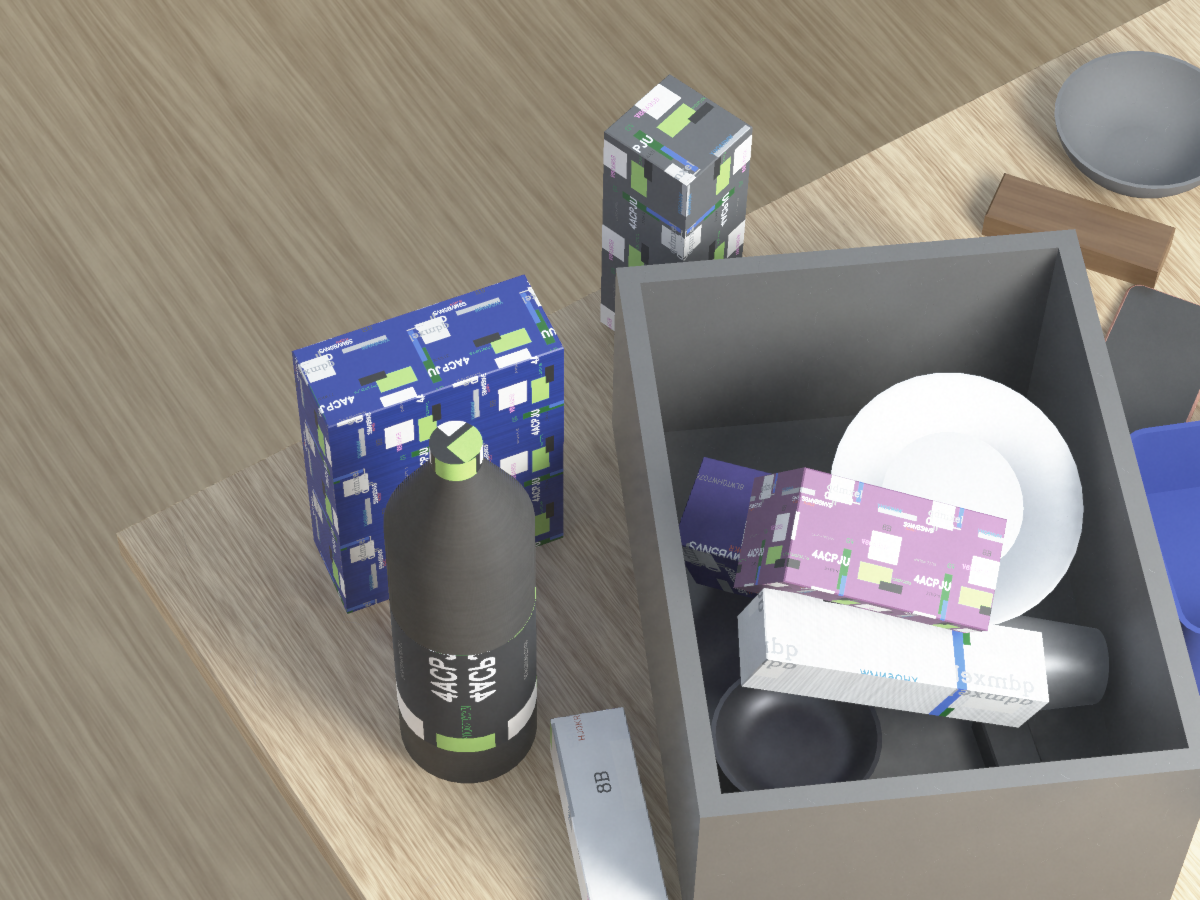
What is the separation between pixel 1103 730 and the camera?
195.8cm

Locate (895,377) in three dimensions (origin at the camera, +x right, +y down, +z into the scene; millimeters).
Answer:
(200, -49, 2068)

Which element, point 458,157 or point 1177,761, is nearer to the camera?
point 1177,761

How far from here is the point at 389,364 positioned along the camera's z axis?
73.23 inches

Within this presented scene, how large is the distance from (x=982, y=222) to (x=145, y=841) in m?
1.116

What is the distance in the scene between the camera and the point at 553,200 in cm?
334.3

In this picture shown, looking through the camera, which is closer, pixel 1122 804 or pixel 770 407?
pixel 1122 804

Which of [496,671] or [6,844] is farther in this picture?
[6,844]

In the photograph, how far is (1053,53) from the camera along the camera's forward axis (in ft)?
11.409

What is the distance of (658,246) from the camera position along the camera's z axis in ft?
6.652

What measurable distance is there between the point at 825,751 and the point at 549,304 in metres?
1.378

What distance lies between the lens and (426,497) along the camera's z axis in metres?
1.726

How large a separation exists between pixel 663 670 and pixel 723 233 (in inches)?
13.02

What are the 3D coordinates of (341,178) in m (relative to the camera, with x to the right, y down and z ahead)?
(-0.284, -0.298, 3.358)

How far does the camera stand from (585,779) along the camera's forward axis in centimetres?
189.0

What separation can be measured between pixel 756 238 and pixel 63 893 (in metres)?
1.064

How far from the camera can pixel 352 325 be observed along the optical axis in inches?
127.60

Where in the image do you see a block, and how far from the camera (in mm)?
(1095, 224), 2172 mm
